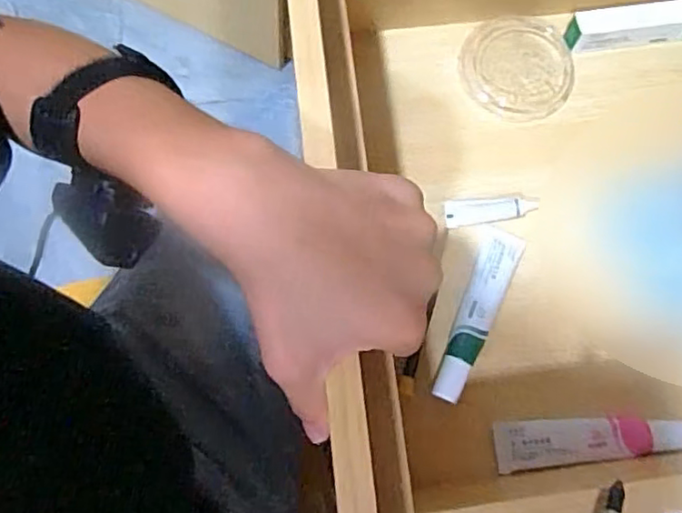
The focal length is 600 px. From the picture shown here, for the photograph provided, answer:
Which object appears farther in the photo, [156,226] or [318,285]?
[156,226]

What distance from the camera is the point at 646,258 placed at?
39.0 centimetres

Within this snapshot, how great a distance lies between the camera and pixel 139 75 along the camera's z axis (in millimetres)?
298

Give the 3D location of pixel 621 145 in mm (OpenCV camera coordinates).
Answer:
(200, -79, 409)

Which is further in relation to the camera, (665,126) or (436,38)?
(436,38)

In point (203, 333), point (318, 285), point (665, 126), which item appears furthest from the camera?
point (203, 333)

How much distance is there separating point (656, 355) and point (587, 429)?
0.208 ft

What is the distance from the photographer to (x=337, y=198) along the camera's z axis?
0.251 metres

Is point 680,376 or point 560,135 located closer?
point 680,376

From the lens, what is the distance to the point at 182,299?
491mm

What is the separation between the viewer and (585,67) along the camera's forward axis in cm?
43.7

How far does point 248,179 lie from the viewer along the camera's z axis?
24.1 cm

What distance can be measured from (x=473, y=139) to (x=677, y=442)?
0.763 feet

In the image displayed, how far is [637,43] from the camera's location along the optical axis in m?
0.436

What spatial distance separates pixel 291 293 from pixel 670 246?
0.278 meters

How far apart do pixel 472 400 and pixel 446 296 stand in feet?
0.217

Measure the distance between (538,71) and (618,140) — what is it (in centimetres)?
7.8

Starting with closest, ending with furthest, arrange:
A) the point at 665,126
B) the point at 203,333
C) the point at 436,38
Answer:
1. the point at 665,126
2. the point at 436,38
3. the point at 203,333

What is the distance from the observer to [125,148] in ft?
0.886

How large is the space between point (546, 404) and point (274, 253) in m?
0.231

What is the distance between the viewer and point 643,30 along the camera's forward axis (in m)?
0.417

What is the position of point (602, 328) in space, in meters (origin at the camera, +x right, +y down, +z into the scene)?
(0.171, 0.046, 0.388)

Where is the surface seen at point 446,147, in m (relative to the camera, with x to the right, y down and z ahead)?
(0.077, -0.080, 0.425)
